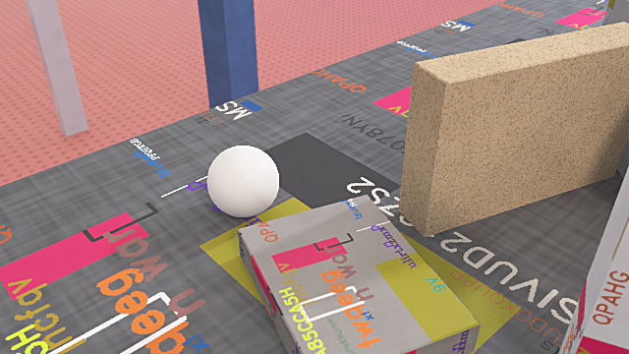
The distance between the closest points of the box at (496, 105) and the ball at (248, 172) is 73 mm.
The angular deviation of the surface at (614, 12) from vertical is 0°.
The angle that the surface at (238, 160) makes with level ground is 21°.
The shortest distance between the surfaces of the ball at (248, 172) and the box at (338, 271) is 17 mm.
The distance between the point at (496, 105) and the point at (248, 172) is 139 mm.
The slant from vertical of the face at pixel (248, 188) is 23°.
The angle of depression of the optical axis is 34°.
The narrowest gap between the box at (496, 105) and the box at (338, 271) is 23 mm.
